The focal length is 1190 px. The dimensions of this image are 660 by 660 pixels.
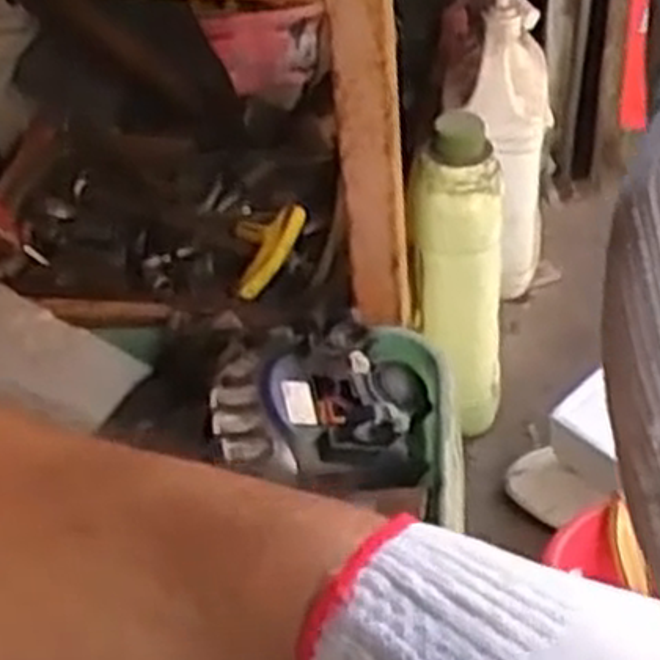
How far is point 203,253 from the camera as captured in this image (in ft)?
3.159

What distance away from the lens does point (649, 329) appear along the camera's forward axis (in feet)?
0.443

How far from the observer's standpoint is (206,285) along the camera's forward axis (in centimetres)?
94.2

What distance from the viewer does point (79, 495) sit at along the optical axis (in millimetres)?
297

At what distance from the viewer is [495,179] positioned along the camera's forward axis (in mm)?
862

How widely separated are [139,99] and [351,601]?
2.979 ft

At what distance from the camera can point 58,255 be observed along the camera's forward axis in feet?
3.303

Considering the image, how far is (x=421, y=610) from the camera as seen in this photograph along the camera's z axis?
0.814 feet

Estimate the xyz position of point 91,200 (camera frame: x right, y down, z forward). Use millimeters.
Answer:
(-196, -108, 1037)

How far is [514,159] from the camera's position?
1.024m

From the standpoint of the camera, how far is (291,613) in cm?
27.3

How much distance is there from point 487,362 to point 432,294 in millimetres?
97

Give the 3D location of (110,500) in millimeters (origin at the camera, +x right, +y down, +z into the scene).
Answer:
(-52, 41, 292)

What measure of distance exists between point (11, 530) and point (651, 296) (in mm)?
209

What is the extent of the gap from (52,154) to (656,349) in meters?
0.989

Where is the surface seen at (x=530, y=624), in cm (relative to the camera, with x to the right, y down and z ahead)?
(4.2, 6.2, 24.4)
